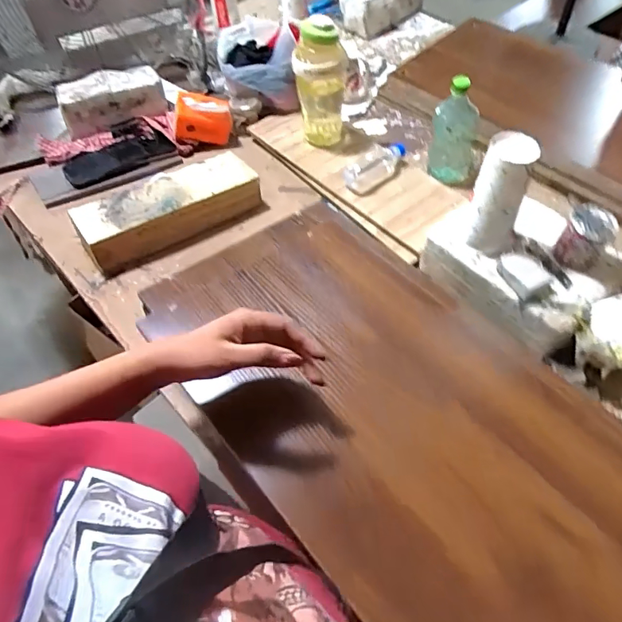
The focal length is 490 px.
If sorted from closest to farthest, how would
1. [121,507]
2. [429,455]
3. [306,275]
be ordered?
[121,507] < [429,455] < [306,275]

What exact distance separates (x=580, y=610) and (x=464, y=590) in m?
0.10

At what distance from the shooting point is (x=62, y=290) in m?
1.96

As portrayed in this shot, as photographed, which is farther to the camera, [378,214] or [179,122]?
[179,122]

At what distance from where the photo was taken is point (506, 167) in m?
0.66

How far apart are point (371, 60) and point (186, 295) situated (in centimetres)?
108.1

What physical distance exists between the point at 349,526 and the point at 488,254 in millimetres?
512

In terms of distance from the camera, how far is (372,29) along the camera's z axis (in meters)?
1.55

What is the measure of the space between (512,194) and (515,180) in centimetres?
2.3

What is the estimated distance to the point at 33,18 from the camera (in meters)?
1.28

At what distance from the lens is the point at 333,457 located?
495 mm

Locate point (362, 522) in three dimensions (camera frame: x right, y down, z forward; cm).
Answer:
(4.7, 19.5, 44.9)

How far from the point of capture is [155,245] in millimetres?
930

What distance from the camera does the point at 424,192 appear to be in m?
0.98

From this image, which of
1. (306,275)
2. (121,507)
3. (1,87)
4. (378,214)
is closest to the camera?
(121,507)

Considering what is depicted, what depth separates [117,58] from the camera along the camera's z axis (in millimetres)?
1285

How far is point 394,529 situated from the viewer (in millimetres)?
445

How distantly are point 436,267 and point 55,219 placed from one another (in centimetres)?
77.8

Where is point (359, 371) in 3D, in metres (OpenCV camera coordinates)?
(0.057, 0.070, 0.571)

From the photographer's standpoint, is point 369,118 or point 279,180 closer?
point 279,180

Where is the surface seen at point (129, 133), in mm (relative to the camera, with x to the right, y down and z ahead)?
(-424, -415, 1141)

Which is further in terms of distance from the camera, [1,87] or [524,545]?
[1,87]

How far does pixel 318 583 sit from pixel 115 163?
1.02m
